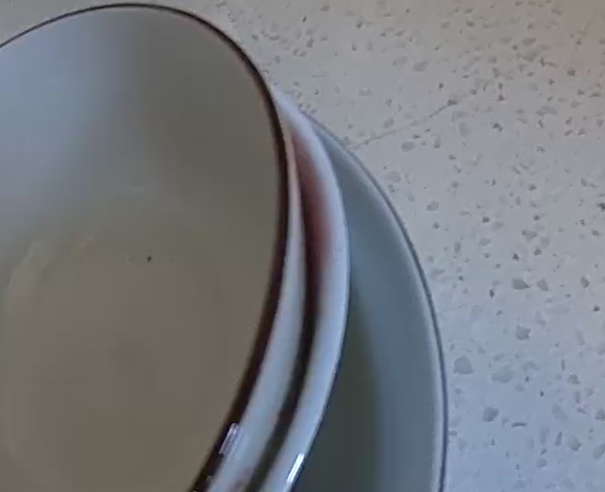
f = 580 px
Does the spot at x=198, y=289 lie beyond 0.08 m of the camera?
yes
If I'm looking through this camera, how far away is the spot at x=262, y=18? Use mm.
209 mm
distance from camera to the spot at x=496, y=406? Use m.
0.126 m
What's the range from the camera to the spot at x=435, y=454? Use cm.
8.2 cm
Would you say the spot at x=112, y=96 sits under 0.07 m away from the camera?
no
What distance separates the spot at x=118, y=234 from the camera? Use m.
0.135 m
